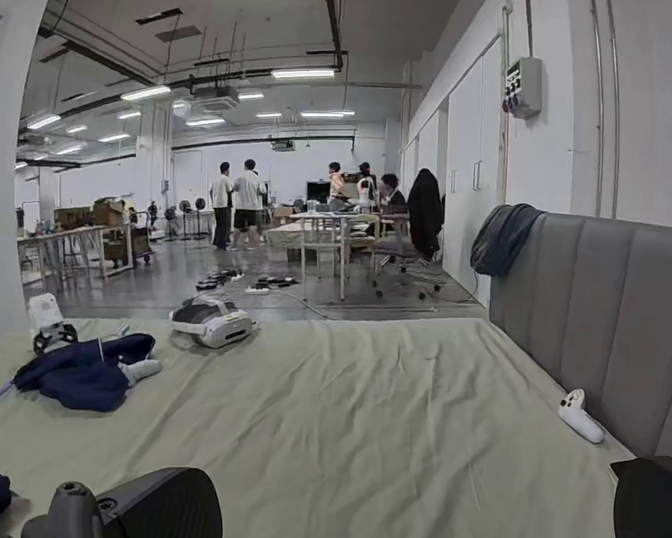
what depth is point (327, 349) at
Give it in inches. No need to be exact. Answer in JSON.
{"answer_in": 36}
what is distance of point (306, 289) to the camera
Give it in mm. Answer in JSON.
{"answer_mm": 3628}
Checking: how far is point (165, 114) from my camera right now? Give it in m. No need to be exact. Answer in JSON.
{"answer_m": 6.40}
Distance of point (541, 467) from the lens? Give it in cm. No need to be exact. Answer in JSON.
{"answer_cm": 41}
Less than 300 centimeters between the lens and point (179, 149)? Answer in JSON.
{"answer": false}
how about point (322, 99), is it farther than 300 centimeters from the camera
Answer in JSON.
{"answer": true}
